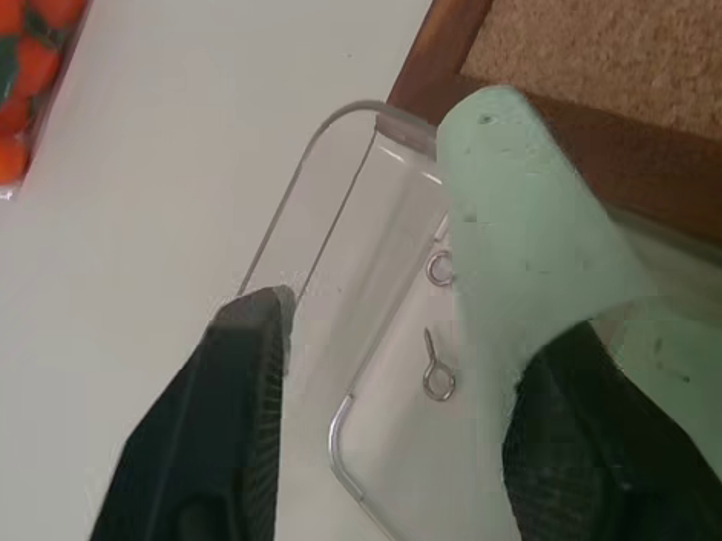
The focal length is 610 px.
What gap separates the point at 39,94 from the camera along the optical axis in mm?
368

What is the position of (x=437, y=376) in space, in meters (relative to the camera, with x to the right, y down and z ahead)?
(0.020, 0.027, 0.158)

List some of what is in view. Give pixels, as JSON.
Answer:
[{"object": "green note", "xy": [528, 230]}]

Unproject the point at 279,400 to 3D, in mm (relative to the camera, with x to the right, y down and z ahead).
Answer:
(-11, 18, 83)

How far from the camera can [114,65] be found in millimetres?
329

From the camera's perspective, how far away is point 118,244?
0.29m

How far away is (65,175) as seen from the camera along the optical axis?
347 millimetres

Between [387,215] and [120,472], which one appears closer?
[120,472]

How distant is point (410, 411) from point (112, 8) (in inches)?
12.25

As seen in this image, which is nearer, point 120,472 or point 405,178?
point 120,472

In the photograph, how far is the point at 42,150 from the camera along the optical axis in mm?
380

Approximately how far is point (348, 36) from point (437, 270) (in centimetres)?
9.3

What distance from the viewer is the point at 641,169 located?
0.418ft

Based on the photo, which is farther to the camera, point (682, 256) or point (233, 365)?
point (682, 256)

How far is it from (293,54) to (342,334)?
0.11 meters

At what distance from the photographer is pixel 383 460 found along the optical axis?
164 mm

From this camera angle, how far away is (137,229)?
10.95 inches
